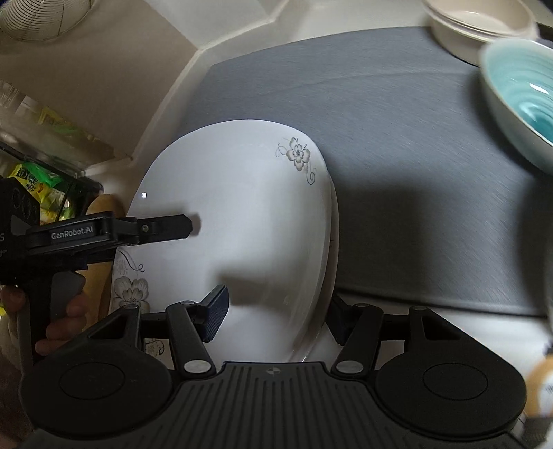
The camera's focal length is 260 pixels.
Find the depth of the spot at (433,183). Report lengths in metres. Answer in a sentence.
In this image, the depth of the spot at (433,183) is roughly 0.15 m.
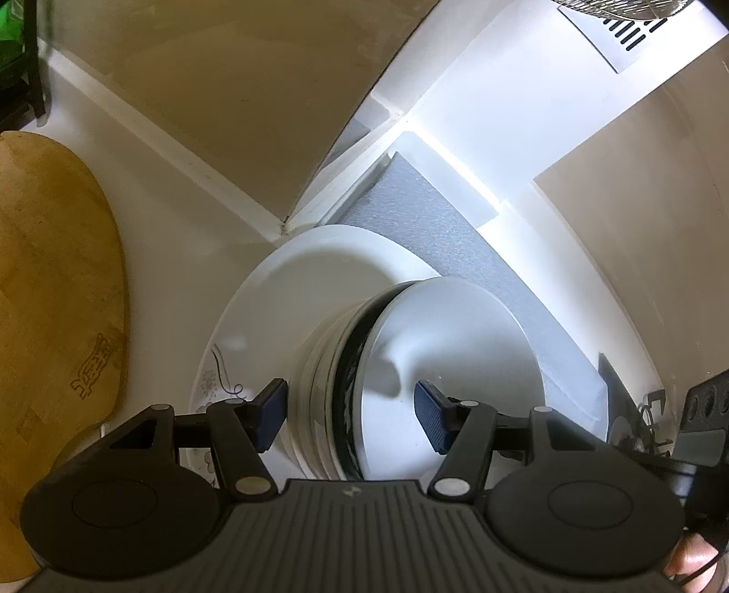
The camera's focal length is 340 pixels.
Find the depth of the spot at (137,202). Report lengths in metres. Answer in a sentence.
In this image, the depth of the spot at (137,202) is roughly 0.23 m.
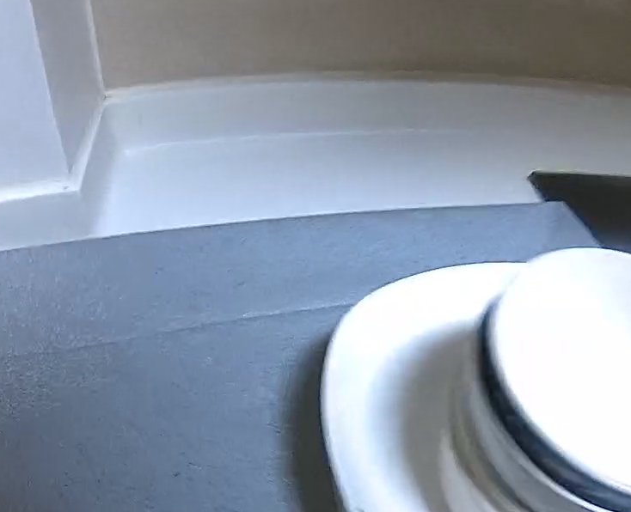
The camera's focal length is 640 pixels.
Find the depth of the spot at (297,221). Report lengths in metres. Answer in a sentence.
In this image, the depth of the spot at (297,221) is roughly 0.50 m.
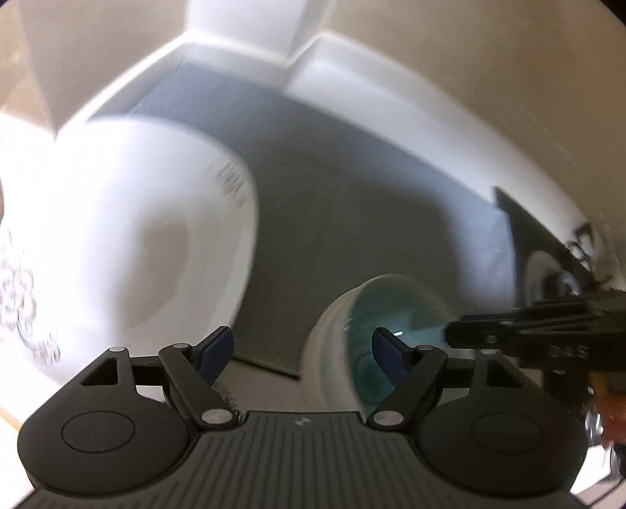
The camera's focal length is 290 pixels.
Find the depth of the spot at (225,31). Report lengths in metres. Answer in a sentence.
In this image, the depth of the spot at (225,31) is roughly 0.29 m.
